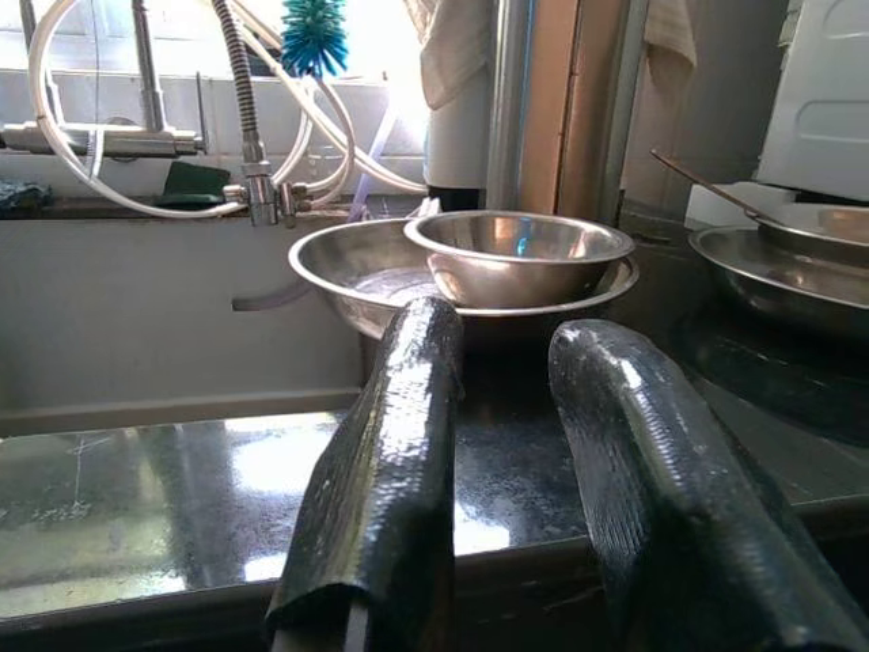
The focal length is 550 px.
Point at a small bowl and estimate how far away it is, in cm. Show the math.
Position in the image: (493, 258)
Endpoints: (427, 259), (621, 259)
Size in the image = 621 - 427 = 194 px
Actual size ≈ 10.3 cm
Distance = focal length · actual size / size in the image = 550 · 10.3 / 194 = 29.2 cm
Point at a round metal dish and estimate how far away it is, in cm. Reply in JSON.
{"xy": [367, 268], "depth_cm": 34.1}
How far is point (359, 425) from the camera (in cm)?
6.6
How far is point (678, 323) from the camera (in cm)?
32.7
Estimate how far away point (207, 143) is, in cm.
58.5
